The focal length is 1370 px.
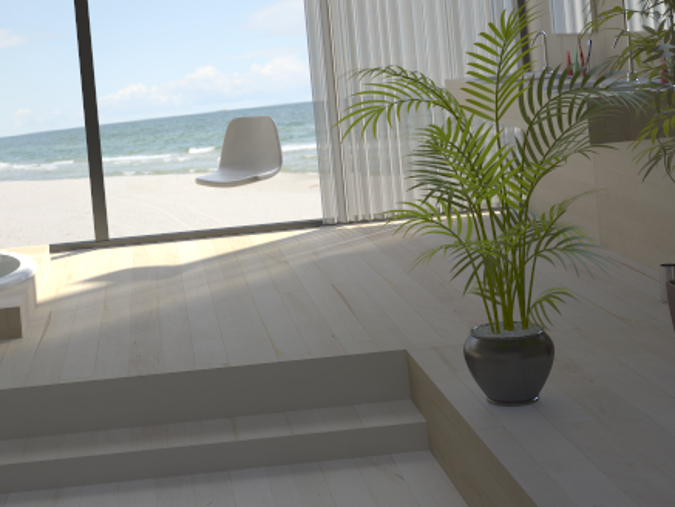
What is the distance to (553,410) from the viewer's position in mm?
4027

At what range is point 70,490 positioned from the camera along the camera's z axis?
444cm

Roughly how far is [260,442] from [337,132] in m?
3.31

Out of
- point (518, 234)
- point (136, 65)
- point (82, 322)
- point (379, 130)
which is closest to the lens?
point (518, 234)

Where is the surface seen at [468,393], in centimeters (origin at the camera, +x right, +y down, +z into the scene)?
(39, 41, 425)

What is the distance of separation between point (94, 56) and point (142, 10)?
2.86ft

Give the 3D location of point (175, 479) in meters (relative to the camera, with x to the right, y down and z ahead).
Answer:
(-0.52, 0.71, 4.48)

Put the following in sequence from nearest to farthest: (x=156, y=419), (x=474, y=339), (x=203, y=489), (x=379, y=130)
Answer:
(x=474, y=339) < (x=203, y=489) < (x=156, y=419) < (x=379, y=130)

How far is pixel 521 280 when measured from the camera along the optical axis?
407 cm

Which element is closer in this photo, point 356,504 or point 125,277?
point 356,504

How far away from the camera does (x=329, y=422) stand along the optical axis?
183 inches

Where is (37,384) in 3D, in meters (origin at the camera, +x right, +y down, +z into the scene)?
(-1.02, 0.45, 4.71)

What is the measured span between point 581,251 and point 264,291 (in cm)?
229

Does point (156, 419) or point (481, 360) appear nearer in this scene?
point (481, 360)

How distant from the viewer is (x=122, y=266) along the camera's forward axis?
274 inches

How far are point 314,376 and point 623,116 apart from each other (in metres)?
1.54

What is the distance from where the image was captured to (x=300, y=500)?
4226 millimetres

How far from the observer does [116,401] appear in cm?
472

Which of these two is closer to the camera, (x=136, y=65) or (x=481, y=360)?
(x=481, y=360)

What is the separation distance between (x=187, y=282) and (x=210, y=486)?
2106 mm

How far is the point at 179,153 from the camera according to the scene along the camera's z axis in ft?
58.5

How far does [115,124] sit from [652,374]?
14.0 meters

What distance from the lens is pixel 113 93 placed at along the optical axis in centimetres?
1758
